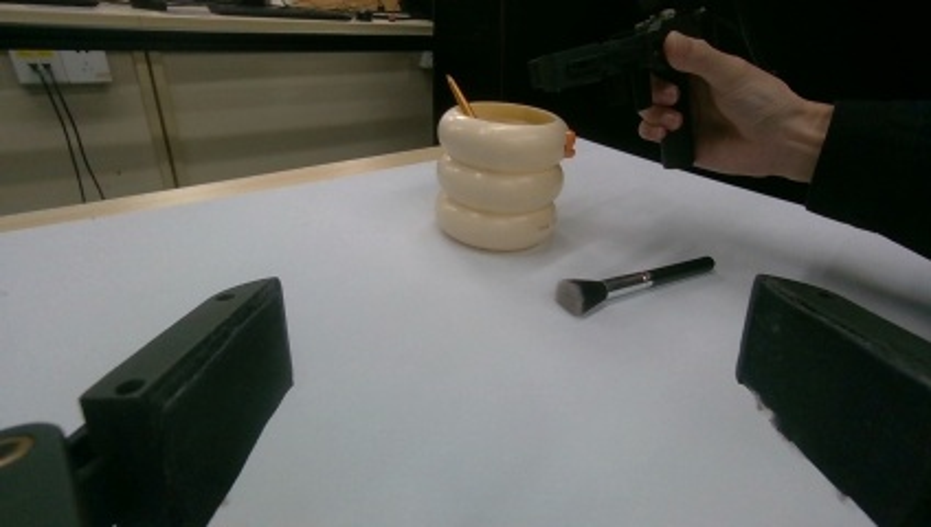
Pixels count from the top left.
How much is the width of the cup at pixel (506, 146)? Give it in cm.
Just about 9.7 cm.
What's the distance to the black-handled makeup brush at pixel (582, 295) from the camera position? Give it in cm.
It's about 30.6 cm away.
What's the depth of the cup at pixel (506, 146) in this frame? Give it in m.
That's 0.333 m.
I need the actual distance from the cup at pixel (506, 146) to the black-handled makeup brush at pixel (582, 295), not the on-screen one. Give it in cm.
approx 11.6 cm
